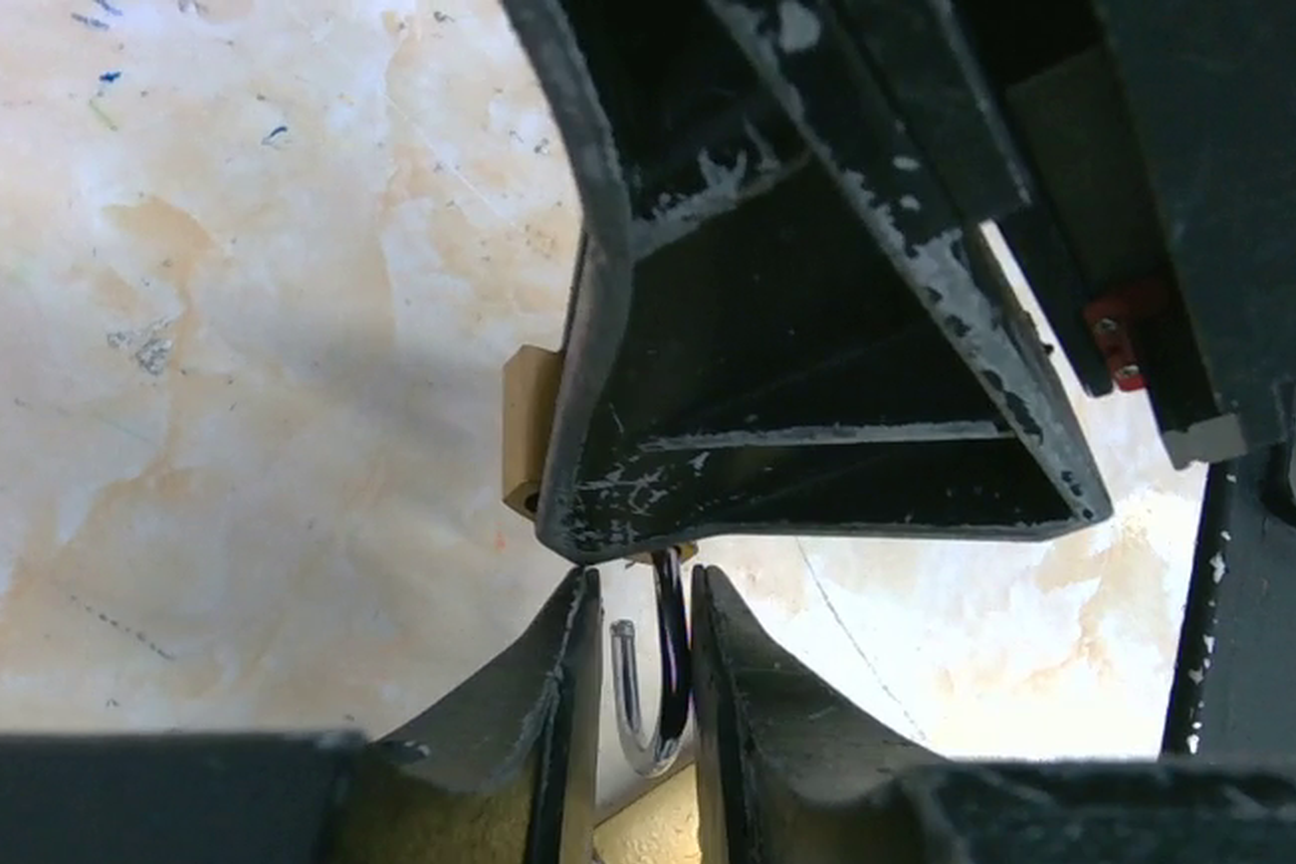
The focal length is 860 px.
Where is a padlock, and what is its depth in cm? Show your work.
Location: (528, 427)
Edge pixels: (509, 504), (536, 347)
Apparent span = √((536 - 509)² + (504 - 347)²) = 159 px
True span ≈ 2.8 cm
Depth = focal length × true span / apparent span = 860 × 2.8 / 159 = 15.1 cm
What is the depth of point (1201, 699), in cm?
23.9
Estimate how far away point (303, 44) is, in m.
0.20
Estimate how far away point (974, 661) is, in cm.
21.9
